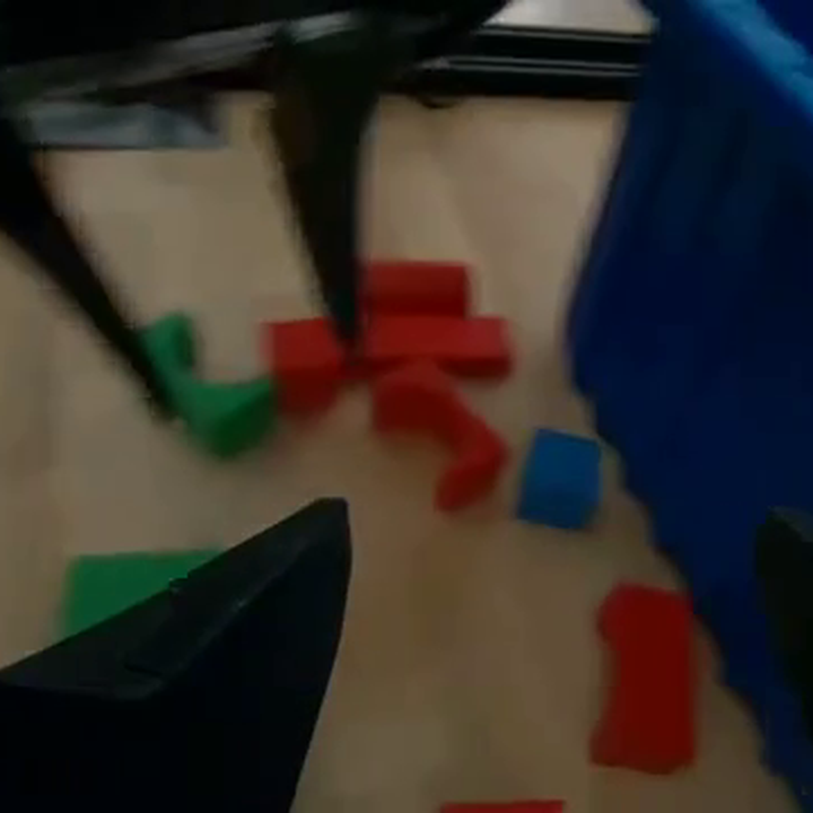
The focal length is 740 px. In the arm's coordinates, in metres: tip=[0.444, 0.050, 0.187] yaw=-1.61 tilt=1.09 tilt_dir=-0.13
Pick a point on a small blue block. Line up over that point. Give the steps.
Small blue block: pixel (563, 459)
Going straight down, the gripper lands: below the picture
Offset right in the picture ≈ 0.051 m
Offset up in the picture ≈ 0.135 m
Picture right, in the arm's axes = (cos(yaw), sin(yaw)) = (cos(-1.61), sin(-1.61)) = (-0.039, -0.999)
Picture up, in the arm's axes = (-sin(yaw), cos(yaw)) = (0.999, -0.039)
Move = offset right · picture right + offset up · picture up = 0.051 · (-0.039, -0.999) + 0.135 · (0.999, -0.039) = (0.133, -0.056) m
New position = tip + move = (0.444, 0.050) + (0.133, -0.056) = (0.577, -0.006) m
Length of the move = √(0.133² + (-0.056)²) = 0.144 m
Lined up before moving (within 0.02 m)? 0.144 ≥ 0.02, so no
